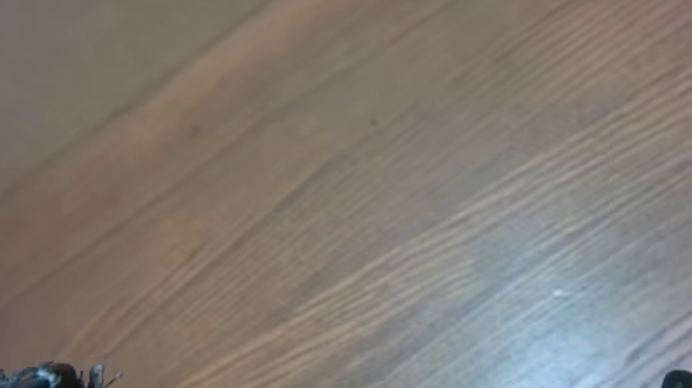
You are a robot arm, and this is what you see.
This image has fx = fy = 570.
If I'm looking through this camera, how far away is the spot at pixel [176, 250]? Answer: About 0.60 m.
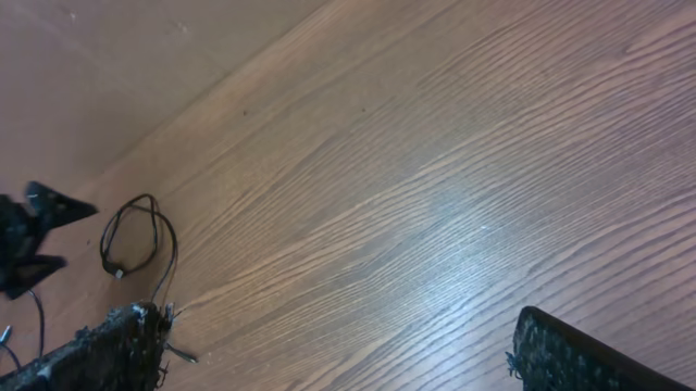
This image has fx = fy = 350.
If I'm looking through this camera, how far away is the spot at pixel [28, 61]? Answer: About 0.53 m.
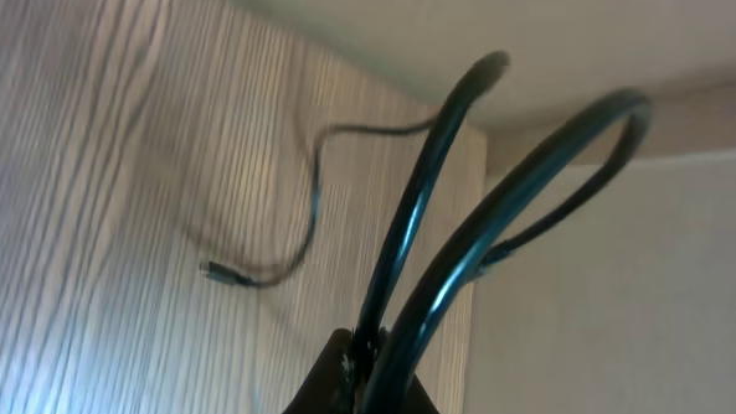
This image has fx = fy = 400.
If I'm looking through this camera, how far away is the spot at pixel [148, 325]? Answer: About 0.27 m.
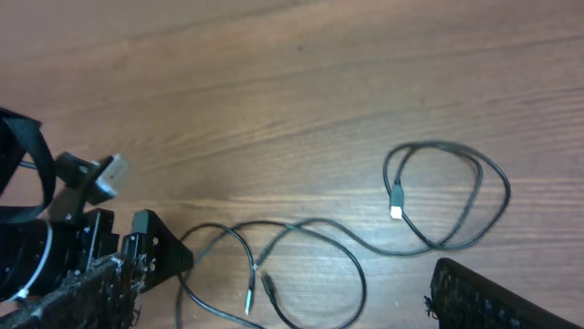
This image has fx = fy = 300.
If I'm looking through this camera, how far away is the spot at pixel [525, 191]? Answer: About 0.36 m.
